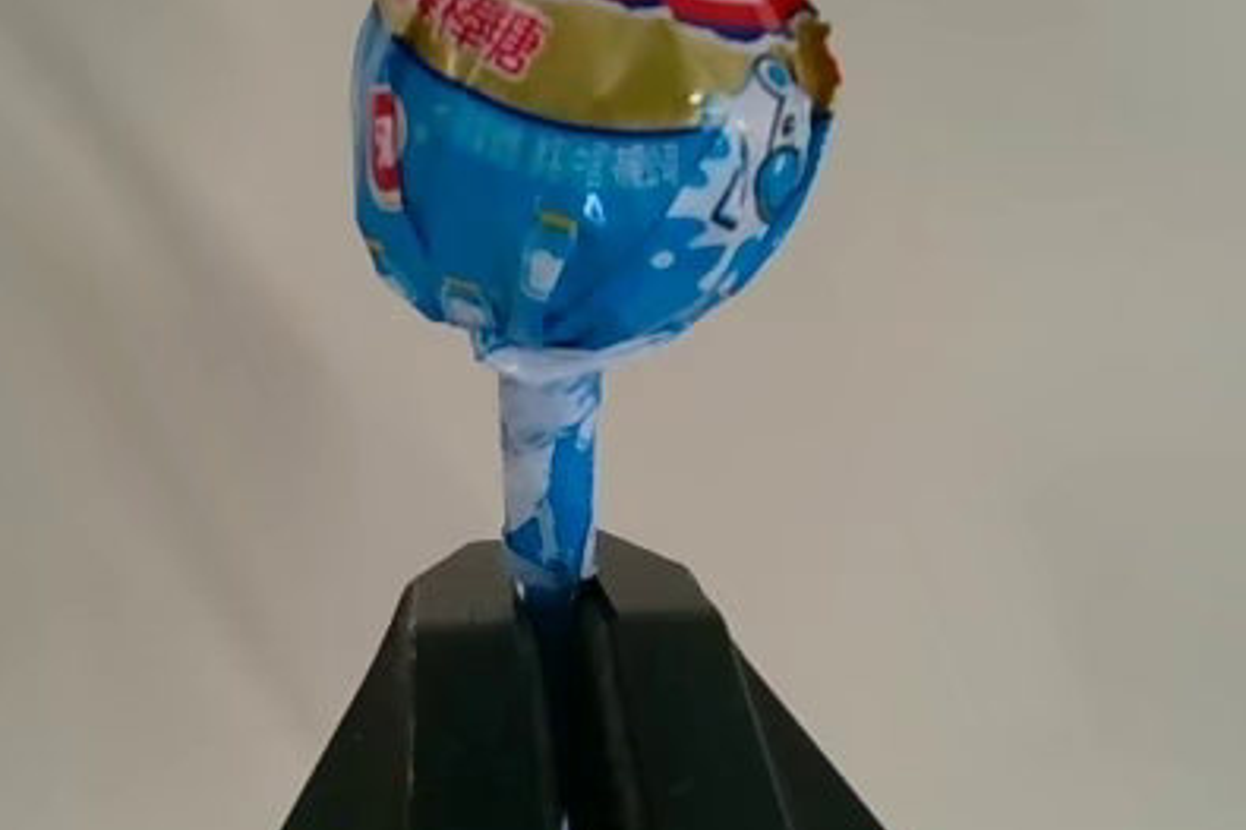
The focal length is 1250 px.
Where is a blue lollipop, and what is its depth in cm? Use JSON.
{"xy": [585, 112], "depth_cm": 7.4}
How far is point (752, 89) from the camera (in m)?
0.076
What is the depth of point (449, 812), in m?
0.066
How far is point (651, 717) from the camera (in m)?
0.072
